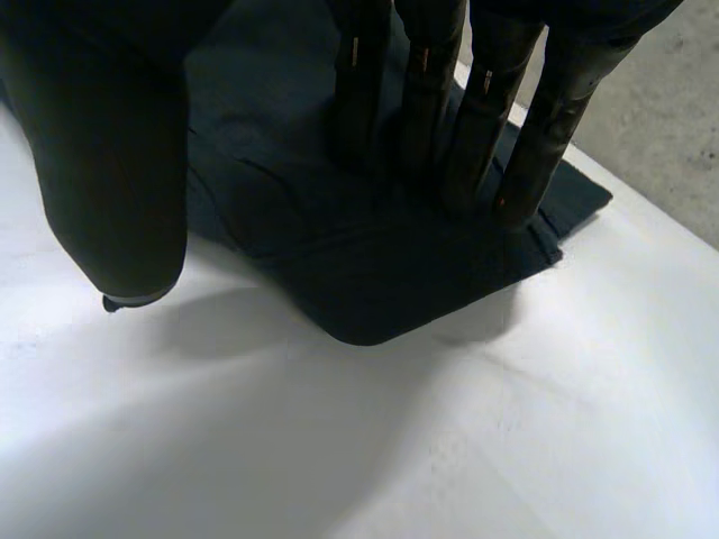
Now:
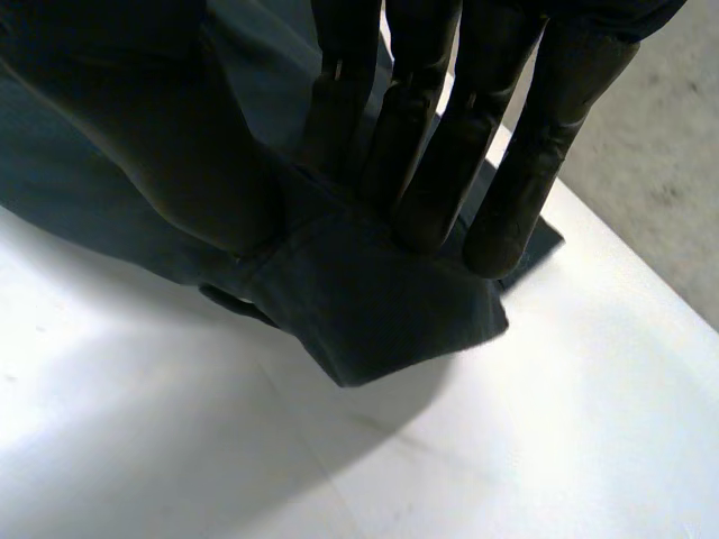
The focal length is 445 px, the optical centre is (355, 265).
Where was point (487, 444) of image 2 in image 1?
[578, 373]
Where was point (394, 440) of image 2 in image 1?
[486, 363]
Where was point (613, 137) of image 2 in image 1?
[642, 108]
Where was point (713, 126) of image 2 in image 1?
out of view
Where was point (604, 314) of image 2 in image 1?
[663, 270]
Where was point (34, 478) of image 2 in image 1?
[140, 371]
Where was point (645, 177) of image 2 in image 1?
[680, 144]
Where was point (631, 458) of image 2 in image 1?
out of view
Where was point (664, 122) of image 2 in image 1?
[695, 86]
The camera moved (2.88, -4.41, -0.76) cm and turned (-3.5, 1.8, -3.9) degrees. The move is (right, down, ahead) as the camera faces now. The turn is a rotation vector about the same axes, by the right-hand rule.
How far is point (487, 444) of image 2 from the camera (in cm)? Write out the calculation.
Match in image 1: (578, 373)
Lens distortion: small
Without the rotation = (578, 373) rotated by (3.5, -1.8, 3.9) degrees = (551, 357)
Disparity in y = 357 - 444 = -87 px
Pixels from centre = 357 - 265 = 92 px
Depth = (focal length × move down - pixels from centre × move ahead) / disparity = (445 × (-4.41) - 92 × (-0.76)) / (-87) = (-1962.45 - (-69.92)) / (-87) = -1892.53 / (-87) = 21.8 cm
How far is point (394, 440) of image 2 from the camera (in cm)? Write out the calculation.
Match in image 1: (486, 363)
Lens distortion: small
Without the rotation = (486, 363) rotated by (3.5, -1.8, 3.9) degrees = (464, 342)
Disparity in y = 342 - 440 = -98 px
Pixels from centre = 342 - 265 = 77 px
Depth = (focal length × move down - pixels from centre × move ahead) / disparity = (445 × (-4.41) - 77 × (-0.76)) / (-98) = (-1962.45 - (-58.52)) / (-98) = -1903.93 / (-98) = 19.4 cm
